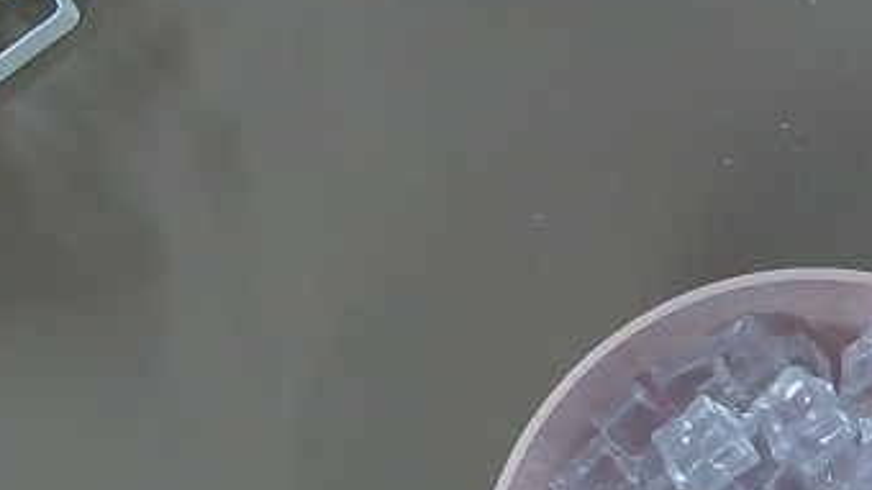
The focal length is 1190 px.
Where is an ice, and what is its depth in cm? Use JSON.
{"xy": [706, 452], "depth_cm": 37.1}
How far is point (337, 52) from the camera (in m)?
0.467
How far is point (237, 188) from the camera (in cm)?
46.3
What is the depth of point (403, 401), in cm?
44.5
